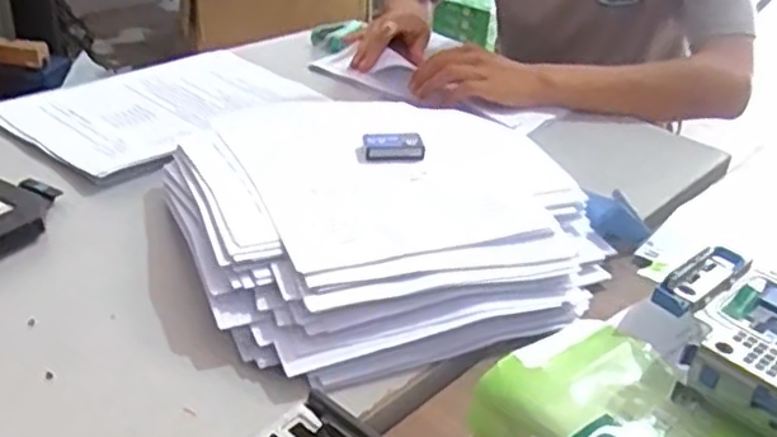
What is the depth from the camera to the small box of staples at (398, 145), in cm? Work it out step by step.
Opposite edges: (363, 147), (424, 146)
Physical size across the view: about 5.3 cm
Apparent size = sqrt((424 - 363)^2 + (147 - 146)^2) = 61 px
Focal length: about 770 px
Depth = focal length * physical size / apparent size = 770 * 5.3 / 61 = 66.9 cm
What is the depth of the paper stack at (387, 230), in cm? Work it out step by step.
Opposite edges: (189, 244), (608, 247)
Physical size across the view: about 35.3 cm
Apparent size = sqrt((608 - 189)^2 + (247 - 244)^2) = 419 px
Depth = focal length * physical size / apparent size = 770 * 35.3 / 419 = 64.9 cm
